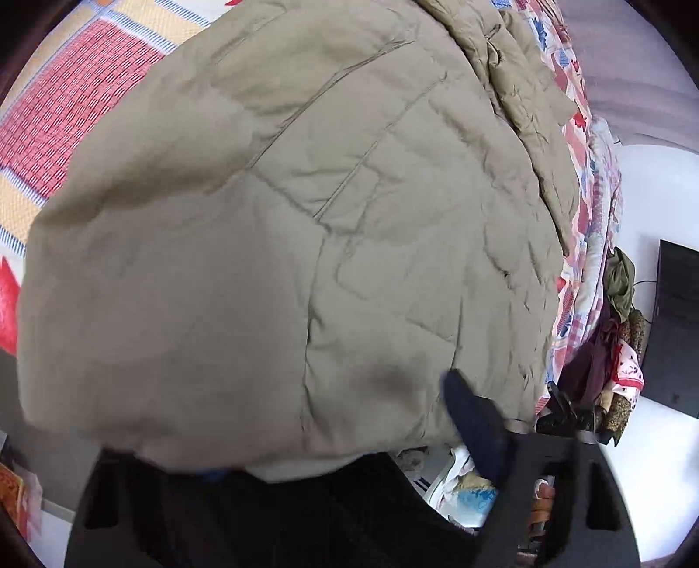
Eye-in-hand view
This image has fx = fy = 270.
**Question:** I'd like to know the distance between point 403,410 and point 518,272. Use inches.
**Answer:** About 7.7 inches, straight-line.

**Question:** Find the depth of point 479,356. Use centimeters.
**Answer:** 17.3 centimeters.

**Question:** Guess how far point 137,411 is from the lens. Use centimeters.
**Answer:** About 6.4 centimeters from the camera.

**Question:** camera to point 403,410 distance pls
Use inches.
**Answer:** Point 403,410 sits about 5.2 inches away.

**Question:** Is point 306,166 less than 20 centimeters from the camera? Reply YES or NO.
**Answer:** YES

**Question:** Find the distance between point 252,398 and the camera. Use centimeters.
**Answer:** It's 8.9 centimeters away.

